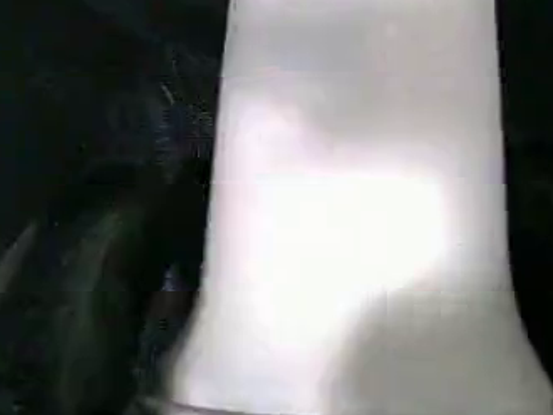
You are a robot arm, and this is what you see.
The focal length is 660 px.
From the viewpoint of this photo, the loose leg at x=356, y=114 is 8.1 cm away.
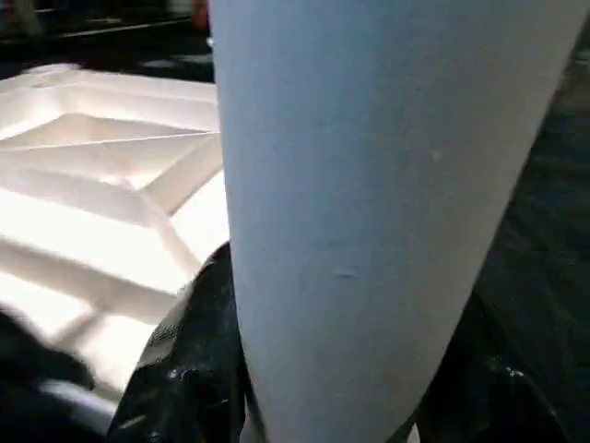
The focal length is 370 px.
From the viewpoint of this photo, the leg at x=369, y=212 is 4.8 cm away.
